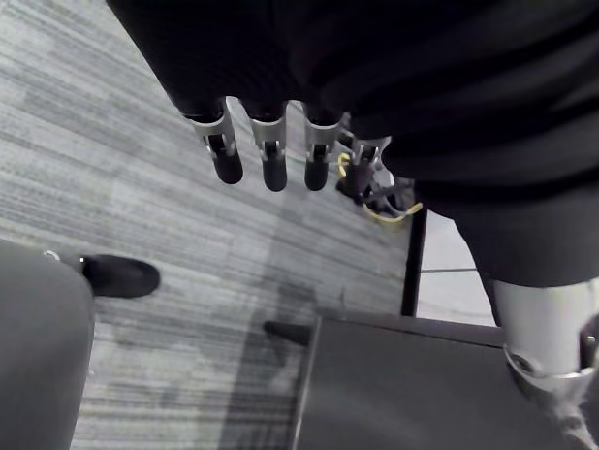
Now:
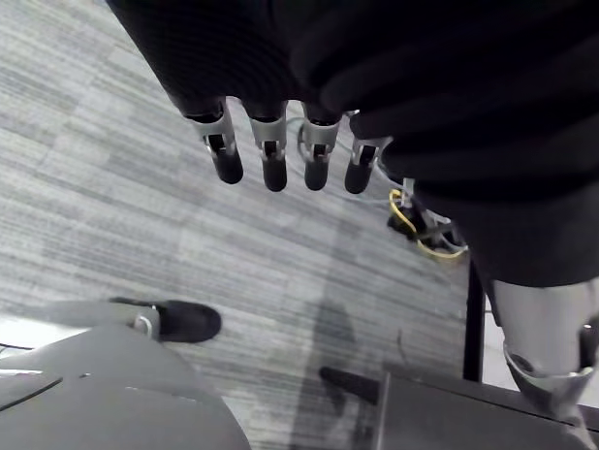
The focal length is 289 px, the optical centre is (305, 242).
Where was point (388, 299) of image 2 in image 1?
[333, 259]
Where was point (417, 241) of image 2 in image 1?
[363, 204]
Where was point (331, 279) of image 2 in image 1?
[278, 239]
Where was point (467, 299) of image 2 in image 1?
[406, 260]
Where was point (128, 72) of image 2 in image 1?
[47, 1]
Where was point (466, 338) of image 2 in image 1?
[403, 296]
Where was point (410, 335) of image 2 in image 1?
[352, 292]
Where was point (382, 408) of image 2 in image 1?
[312, 348]
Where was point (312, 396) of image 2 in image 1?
[256, 348]
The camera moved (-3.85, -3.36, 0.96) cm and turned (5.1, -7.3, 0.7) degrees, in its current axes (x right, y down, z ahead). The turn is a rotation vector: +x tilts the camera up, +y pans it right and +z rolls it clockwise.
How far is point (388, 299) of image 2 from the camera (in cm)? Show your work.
Match in image 1: (333, 259)
Lens distortion: small
With the camera's turn undone = (333, 259) rotated by (-5.1, 7.3, -0.7) degrees = (372, 285)
Disparity in x = 372 - 388 = -16 px
Pixels from centre = 372 - 305 = 67 px
Depth = (focal length * move right - pixels from centre * move ahead) / disparity = (289 * (-3.85) - 67 * 0.96) / (-16) = (-1112.65 - 64.32) / (-16) = -1176.97 / (-16) = 73.6 cm
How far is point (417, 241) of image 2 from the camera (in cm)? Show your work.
Match in image 1: (363, 204)
Lens distortion: small
With the camera's turn undone = (363, 204) rotated by (-5.1, 7.3, -0.7) degrees = (402, 228)
Disparity in x = 402 - 417 = -15 px
Pixels from centre = 402 - 305 = 97 px
Depth = (focal length * move right - pixels from centre * move ahead) / disparity = (289 * (-3.85) - 97 * 0.96) / (-15) = (-1112.65 - 93.12) / (-15) = -1205.77 / (-15) = 80.4 cm
